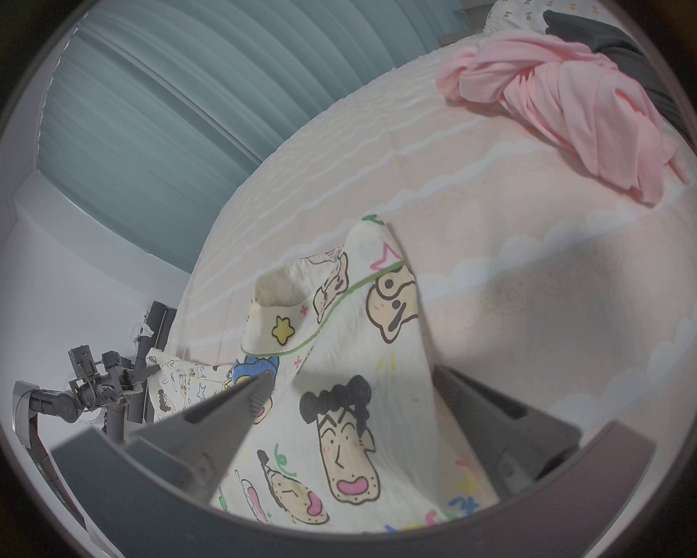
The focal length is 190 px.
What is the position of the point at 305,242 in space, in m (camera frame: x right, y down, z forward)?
(-0.044, -0.037, 0.190)

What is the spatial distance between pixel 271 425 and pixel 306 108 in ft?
4.059

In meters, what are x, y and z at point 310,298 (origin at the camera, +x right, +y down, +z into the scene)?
(-0.027, 0.014, 0.132)

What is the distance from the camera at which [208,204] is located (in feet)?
3.868

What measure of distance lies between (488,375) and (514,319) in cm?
2.6

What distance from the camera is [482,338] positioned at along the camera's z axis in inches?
2.69

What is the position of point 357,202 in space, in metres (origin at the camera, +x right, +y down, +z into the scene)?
(0.009, -0.070, 0.167)

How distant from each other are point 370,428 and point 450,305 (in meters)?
0.066

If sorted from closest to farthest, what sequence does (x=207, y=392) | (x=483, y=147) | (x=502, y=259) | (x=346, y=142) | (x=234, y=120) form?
(x=502, y=259) → (x=483, y=147) → (x=207, y=392) → (x=346, y=142) → (x=234, y=120)

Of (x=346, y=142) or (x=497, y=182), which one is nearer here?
(x=497, y=182)

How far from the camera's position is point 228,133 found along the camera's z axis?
0.814 m

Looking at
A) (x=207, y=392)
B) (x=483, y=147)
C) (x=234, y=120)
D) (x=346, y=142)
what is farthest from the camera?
(x=234, y=120)

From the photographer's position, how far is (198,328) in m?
0.308

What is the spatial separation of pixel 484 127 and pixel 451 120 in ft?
0.149

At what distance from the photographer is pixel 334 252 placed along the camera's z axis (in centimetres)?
14.4

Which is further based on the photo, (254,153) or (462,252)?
(254,153)

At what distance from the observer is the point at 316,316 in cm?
12.0

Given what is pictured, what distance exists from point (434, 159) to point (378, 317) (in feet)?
0.456

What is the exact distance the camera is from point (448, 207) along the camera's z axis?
107mm

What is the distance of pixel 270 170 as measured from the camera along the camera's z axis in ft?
1.819

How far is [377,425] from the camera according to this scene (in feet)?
0.220

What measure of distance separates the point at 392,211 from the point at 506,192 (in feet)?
0.259

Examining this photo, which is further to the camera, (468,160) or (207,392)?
(207,392)
